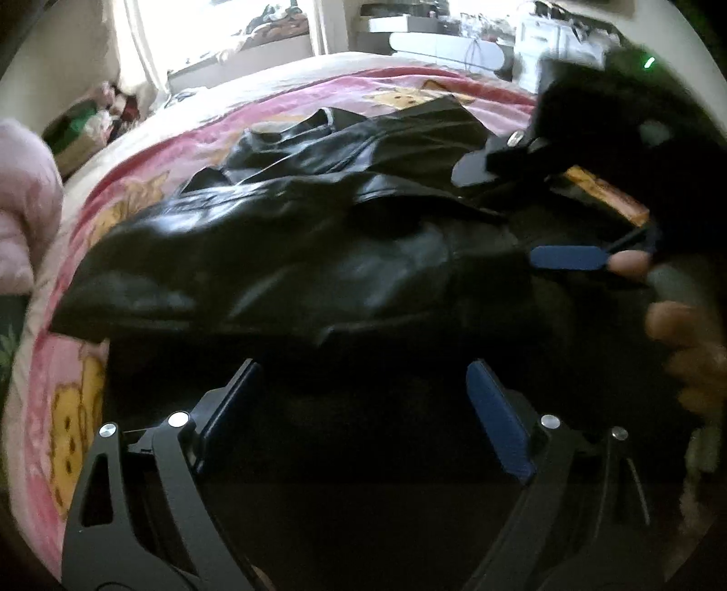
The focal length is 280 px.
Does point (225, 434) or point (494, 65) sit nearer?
point (225, 434)

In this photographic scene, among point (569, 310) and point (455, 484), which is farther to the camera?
point (569, 310)

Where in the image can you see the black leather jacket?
[291, 254]

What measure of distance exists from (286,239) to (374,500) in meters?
0.148

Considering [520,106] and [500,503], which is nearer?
[500,503]

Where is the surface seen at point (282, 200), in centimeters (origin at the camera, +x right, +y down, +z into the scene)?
(-5.2, -5.8, 17.0)

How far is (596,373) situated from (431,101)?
0.330m

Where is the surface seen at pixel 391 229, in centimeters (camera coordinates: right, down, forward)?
(1.7, -3.6, 16.3)

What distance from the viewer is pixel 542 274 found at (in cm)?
16.9

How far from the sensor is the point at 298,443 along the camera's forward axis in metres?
0.120

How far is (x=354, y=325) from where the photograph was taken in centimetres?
12.9

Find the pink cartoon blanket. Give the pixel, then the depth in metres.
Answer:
(150,181), 0.372 metres

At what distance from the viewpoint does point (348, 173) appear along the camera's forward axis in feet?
0.593

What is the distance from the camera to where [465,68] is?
4.014 ft

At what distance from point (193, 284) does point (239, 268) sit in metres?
0.032

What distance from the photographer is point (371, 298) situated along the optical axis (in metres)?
0.136

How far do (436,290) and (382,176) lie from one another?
0.090m

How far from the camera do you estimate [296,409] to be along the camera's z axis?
0.422 feet

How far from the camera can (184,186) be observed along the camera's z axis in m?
0.262
